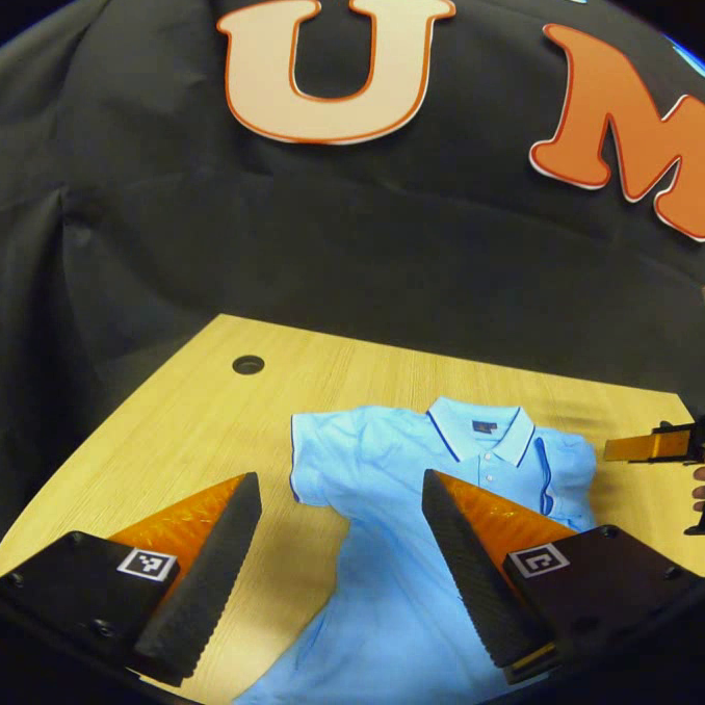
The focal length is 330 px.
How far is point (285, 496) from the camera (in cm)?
34.3
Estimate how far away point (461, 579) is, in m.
0.082
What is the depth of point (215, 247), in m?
0.515
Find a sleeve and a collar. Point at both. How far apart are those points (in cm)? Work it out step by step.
Sleeve: pixel (323, 433), depth ≈ 43.5 cm
Collar: pixel (452, 415), depth ≈ 46.3 cm
Gap across the image ≈ 19.1 cm
Depth gap = 46.3 - 43.5 = 2.8 cm
Total distance = √(gap across the image² + depth gap²) = √(19.1² + 2.8²) = 19.3 cm
